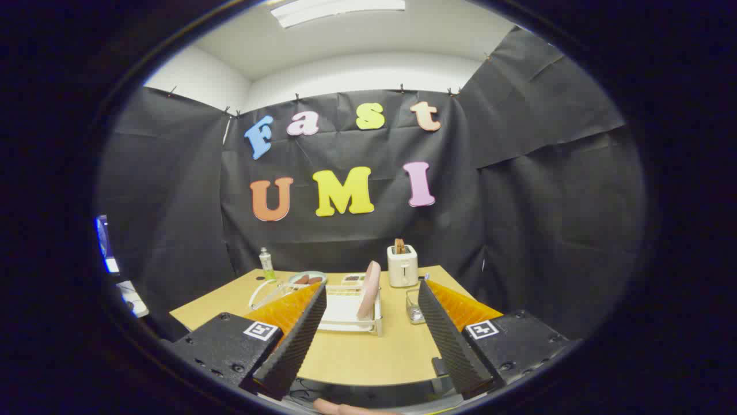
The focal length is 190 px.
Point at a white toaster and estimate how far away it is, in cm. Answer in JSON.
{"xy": [403, 261], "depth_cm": 75.1}
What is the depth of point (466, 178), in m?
1.072
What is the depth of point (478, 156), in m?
1.037
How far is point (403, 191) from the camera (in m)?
1.081
